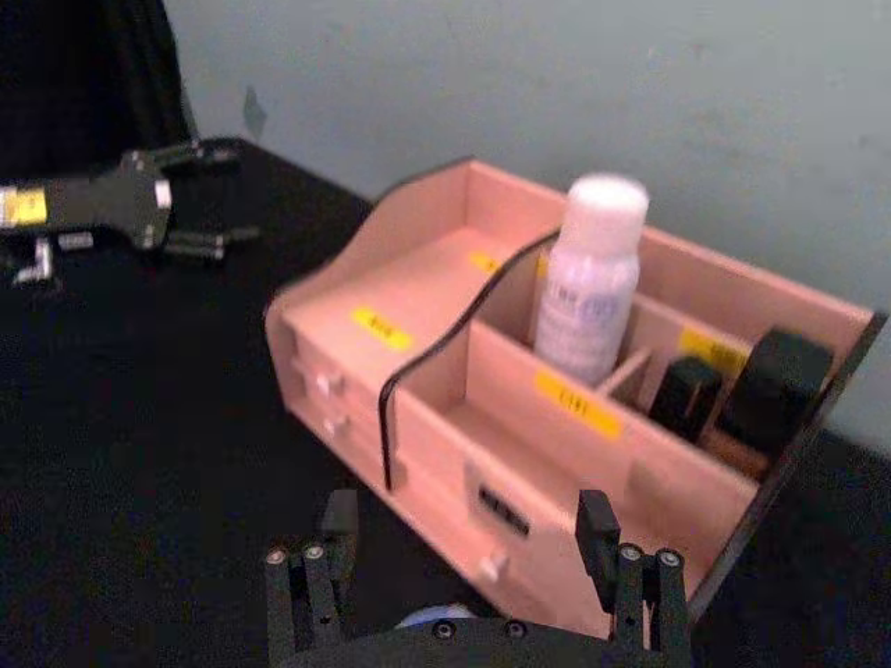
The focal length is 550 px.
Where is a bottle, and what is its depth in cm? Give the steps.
Position in the image: (592, 265)
Opposite edges: (566, 372), (618, 176)
Span in the image = √((618 - 566)² + (372 - 176)²) = 203 px
Real span ≈ 9.9 cm
Depth = focal length · real span / span in the image = 550 · 9.9 / 203 = 26.8 cm
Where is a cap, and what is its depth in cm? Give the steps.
Position in the image: (604, 219)
Opposite edges: (594, 254), (614, 174)
Span in the image = √((614 - 594)² + (254 - 174)²) = 82 px
Real span ≈ 3.8 cm
Depth = focal length · real span / span in the image = 550 · 3.8 / 82 = 25.5 cm
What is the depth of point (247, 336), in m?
0.463
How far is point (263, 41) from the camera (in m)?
0.688
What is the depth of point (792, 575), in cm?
29.9
